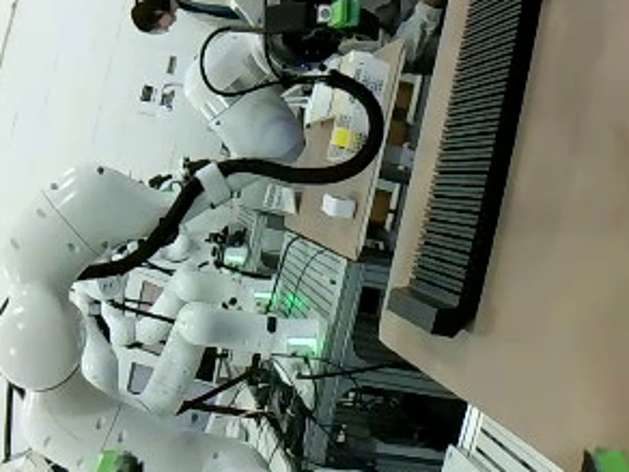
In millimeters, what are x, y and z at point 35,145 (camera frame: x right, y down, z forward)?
(-1859, -604, 4931)

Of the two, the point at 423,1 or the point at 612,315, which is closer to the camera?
the point at 612,315

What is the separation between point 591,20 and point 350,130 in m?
1.431

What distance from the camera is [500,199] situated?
86.5 centimetres

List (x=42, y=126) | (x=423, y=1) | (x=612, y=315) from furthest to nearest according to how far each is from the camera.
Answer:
(x=42, y=126) → (x=423, y=1) → (x=612, y=315)

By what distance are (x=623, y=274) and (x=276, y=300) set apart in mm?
2246

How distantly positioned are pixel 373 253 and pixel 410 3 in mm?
1042

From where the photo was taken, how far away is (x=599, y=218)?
0.660m

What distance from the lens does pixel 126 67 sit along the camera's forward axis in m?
5.018

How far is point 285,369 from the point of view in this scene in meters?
2.194

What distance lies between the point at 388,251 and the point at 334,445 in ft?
2.226

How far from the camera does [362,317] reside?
88.93 inches

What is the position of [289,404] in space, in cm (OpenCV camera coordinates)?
(-7.3, 48.7, 221.9)

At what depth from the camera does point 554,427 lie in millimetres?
659

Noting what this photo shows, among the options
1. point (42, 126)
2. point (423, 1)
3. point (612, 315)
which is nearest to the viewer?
point (612, 315)

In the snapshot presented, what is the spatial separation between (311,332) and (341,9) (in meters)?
1.475

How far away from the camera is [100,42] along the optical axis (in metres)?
4.962

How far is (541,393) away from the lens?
0.695 metres

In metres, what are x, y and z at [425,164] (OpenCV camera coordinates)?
(0.159, -0.102, 1.104)

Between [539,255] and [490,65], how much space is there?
0.279 m

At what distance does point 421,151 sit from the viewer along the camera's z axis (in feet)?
3.717

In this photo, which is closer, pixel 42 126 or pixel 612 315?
pixel 612 315
